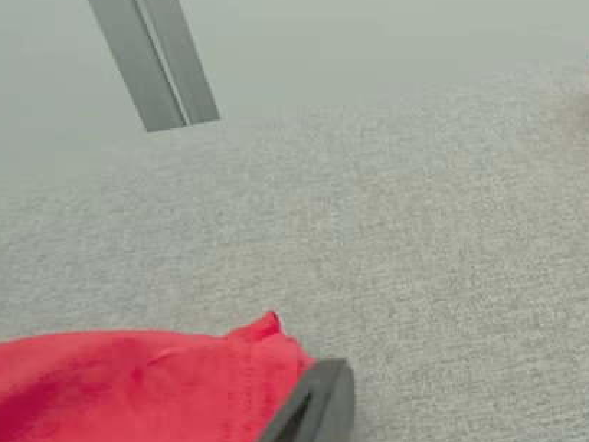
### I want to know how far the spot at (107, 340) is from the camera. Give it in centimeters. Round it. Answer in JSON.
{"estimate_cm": 21}

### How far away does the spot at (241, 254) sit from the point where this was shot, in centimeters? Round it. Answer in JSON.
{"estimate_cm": 30}

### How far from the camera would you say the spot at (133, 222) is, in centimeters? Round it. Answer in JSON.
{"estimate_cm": 34}

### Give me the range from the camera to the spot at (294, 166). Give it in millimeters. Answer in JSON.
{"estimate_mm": 360}

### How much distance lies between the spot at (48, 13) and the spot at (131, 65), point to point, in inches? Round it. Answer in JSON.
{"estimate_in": 3}

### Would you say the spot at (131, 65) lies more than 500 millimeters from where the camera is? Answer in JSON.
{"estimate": true}

